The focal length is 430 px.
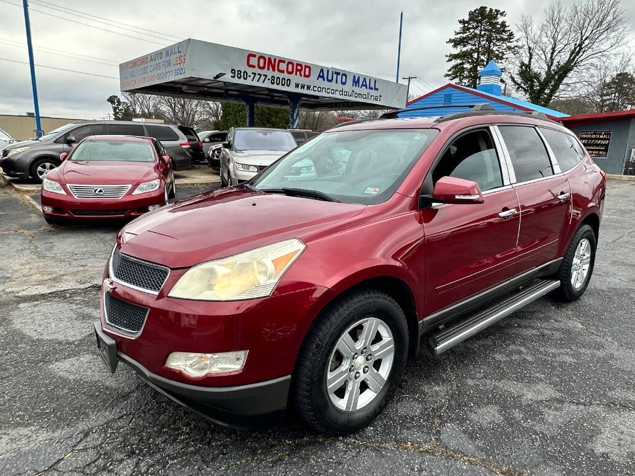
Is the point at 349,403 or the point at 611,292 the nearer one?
the point at 349,403

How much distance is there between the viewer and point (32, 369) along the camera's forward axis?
9.69 feet

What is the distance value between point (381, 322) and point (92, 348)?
225 cm

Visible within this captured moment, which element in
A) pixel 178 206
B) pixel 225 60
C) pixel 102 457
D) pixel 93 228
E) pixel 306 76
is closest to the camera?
pixel 102 457

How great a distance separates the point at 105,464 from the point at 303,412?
0.99m

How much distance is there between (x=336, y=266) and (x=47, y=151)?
1261cm

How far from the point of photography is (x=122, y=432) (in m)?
2.33

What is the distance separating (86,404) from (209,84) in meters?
16.5

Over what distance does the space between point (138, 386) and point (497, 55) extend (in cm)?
4585

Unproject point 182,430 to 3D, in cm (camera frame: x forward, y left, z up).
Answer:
(235, 73, -104)

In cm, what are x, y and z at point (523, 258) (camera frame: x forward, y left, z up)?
(338, -162, -16)

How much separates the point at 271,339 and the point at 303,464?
0.71 meters

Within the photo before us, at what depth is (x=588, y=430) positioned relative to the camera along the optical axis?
239 cm

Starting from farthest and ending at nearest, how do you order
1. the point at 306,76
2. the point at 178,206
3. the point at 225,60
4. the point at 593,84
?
the point at 593,84 > the point at 306,76 > the point at 225,60 > the point at 178,206

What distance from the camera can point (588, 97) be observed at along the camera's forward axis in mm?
38609

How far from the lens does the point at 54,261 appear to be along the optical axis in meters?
5.37

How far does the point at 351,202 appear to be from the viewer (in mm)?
2505

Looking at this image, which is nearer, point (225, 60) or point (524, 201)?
point (524, 201)

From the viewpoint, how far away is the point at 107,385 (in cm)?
278

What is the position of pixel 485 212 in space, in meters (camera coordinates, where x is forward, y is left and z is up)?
(2.93, -1.15, 0.18)

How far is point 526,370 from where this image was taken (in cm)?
302

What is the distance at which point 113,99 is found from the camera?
60332 mm

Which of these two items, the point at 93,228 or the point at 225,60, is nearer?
the point at 93,228
